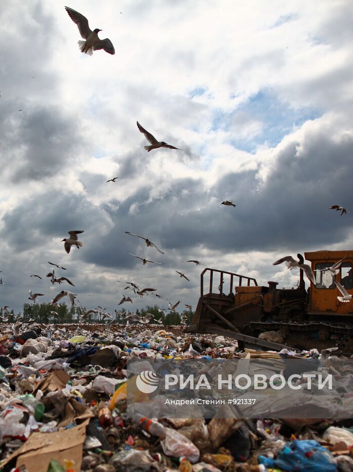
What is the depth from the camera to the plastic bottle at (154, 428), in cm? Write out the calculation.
Opposite edges: (139, 421), (166, 434)
True span parallel to the image plane: about 26.9 cm
Apparent span = sqrt((166 - 139)^2 + (434 - 421)^2) = 30 px
Focal length: about 420 px
Distance from the camera = focal length * true span / apparent span = 420 * 26.9 / 30 = 376.6 cm
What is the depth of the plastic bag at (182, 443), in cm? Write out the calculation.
Opposite edges: (160, 441), (199, 452)
True span parallel to the image plane: about 34.0 cm
Apparent span = sqrt((199 - 160)^2 + (452 - 441)^2) = 41 px
Distance from the camera = focal length * true span / apparent span = 420 * 34.0 / 41 = 348.3 cm
